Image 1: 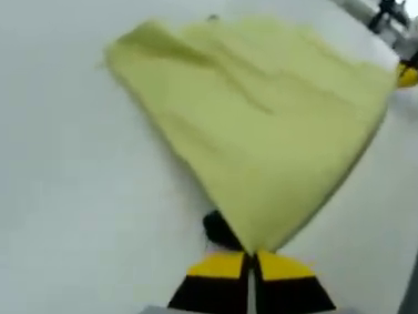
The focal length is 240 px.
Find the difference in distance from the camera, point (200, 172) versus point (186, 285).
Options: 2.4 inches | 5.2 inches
2.4 inches
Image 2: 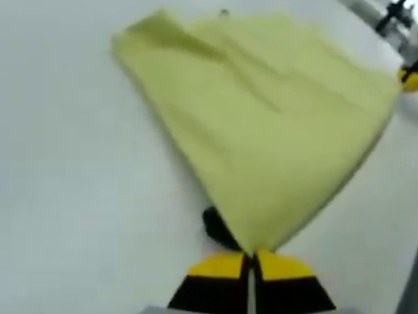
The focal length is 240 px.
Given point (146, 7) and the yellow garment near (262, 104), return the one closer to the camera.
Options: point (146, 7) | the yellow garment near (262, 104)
the yellow garment near (262, 104)
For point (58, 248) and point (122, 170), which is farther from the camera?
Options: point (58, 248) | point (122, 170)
point (122, 170)
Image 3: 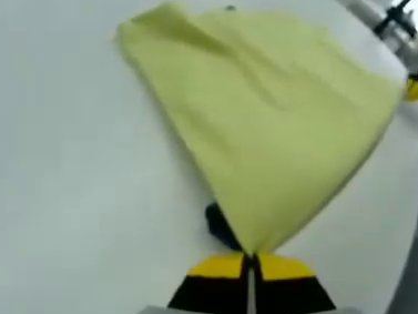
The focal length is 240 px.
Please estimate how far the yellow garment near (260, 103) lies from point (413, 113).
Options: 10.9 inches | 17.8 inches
17.8 inches
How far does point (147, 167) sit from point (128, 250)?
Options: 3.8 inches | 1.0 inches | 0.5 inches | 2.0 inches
2.0 inches
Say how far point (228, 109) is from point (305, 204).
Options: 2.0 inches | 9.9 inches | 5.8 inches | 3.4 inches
3.4 inches
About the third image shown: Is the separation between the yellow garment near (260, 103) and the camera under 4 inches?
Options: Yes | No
No
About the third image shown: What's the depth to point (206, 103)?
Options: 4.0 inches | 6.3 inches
6.3 inches
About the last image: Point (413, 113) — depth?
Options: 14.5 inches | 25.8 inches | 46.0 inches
14.5 inches
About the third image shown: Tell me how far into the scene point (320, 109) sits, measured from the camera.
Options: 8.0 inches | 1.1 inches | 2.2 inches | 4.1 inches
8.0 inches
